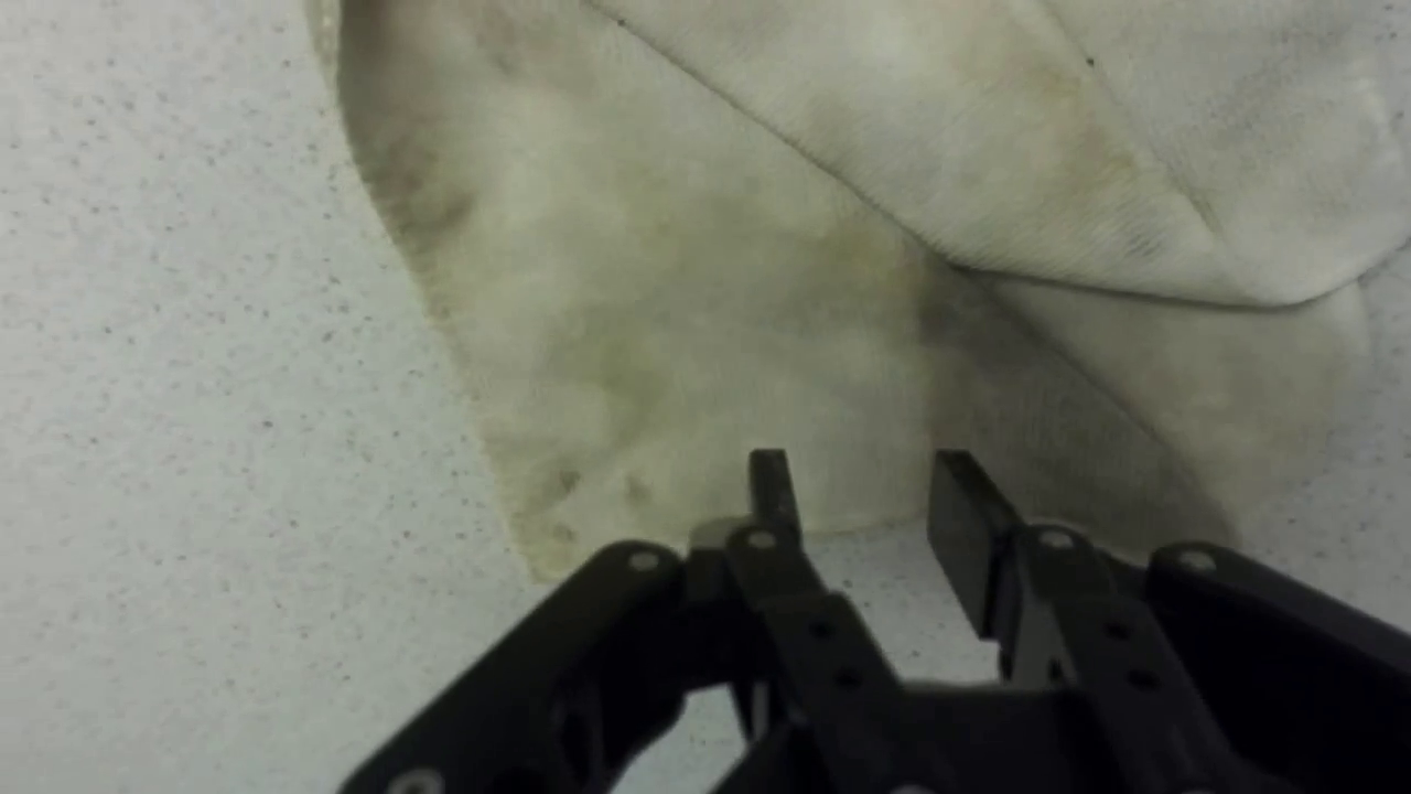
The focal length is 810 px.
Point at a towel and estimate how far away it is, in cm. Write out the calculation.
Position in the image: (860, 233)
Edge pixels: (421, 288), (1358, 288)
Apparent span = 1358 - 421 = 937 px
Physical span ≈ 24.5 cm
Depth = focal length · physical span / apparent span = 810 · 24.5 / 937 = 21.2 cm
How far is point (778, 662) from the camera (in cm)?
9.4
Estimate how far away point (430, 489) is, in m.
0.252
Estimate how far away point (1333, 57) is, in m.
0.182
